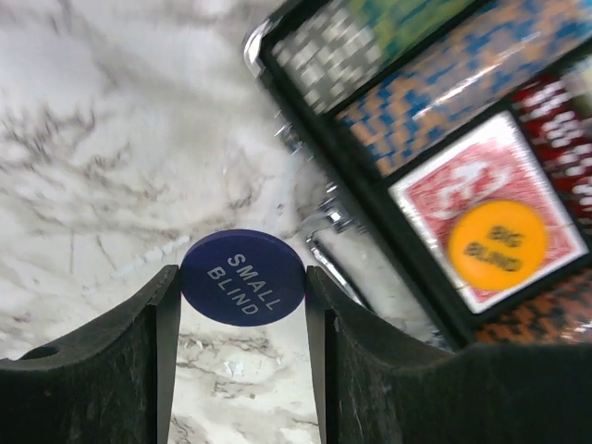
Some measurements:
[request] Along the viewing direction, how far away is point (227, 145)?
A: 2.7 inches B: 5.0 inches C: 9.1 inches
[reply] C
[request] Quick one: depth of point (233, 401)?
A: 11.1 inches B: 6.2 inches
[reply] A
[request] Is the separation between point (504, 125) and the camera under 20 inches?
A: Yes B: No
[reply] A
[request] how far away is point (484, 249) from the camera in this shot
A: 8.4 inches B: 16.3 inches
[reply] A
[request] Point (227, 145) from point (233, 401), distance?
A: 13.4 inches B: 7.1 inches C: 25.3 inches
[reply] B
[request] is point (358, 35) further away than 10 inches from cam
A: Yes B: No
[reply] B
